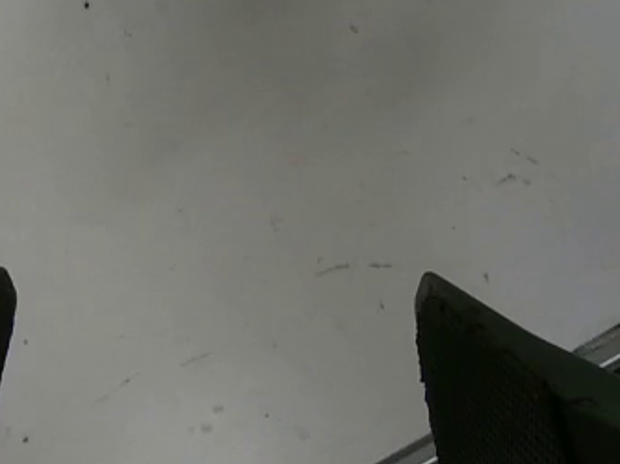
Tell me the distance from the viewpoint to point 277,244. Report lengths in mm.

316 millimeters

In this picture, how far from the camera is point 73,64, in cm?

24.5 centimeters

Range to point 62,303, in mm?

311 millimeters

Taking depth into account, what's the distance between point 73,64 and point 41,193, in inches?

2.2 inches

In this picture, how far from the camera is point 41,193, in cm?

27.4 centimeters

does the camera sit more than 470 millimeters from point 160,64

no

